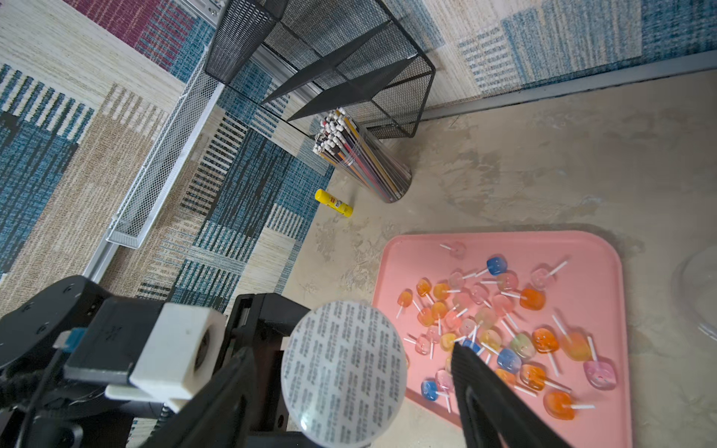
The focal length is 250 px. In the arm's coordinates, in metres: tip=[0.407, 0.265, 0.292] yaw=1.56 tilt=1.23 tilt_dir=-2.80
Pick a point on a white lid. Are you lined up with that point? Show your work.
White lid: pixel (344, 355)
Going straight down, the gripper lands at: (545, 399)
Offset right in the image ≈ -0.004 m
Offset up in the image ≈ 0.003 m
Image right, in the arm's axes = (cos(yaw), sin(yaw)) = (cos(1.56), sin(1.56)) = (0.011, 1.000)
Image up, in the arm's axes = (-sin(yaw), cos(yaw)) = (-1.000, 0.011)
Move = offset right × image right + offset up × image up = -0.004 × (0.011, 1.000) + 0.003 × (-1.000, 0.011) = (-0.003, -0.004) m
Goal = tip + move = (0.407, 0.265) + (-0.003, -0.004) = (0.404, 0.261) m
Distance to move = √((-0.003)² + (-0.004)²) = 0.005 m
Lined up (within 0.02 m)? 0.005 < 0.02, so yes
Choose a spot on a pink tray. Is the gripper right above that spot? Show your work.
Pink tray: pixel (586, 297)
Going straight down, the gripper lands at: (545, 399)
Offset right in the image ≈ 0.067 m
Offset up in the image ≈ 0.080 m
Image right, in the arm's axes = (cos(yaw), sin(yaw)) = (cos(1.56), sin(1.56)) = (0.011, 1.000)
Image up, in the arm's axes = (-sin(yaw), cos(yaw)) = (-1.000, 0.011)
Move = offset right × image right + offset up × image up = 0.067 × (0.011, 1.000) + 0.080 × (-1.000, 0.011) = (-0.079, 0.068) m
Goal = tip + move = (0.407, 0.265) + (-0.079, 0.068) = (0.328, 0.333) m
Distance to move = √((-0.079)² + 0.068²) = 0.104 m
Lined up (within 0.02 m)? 0.104 ≥ 0.02, so no
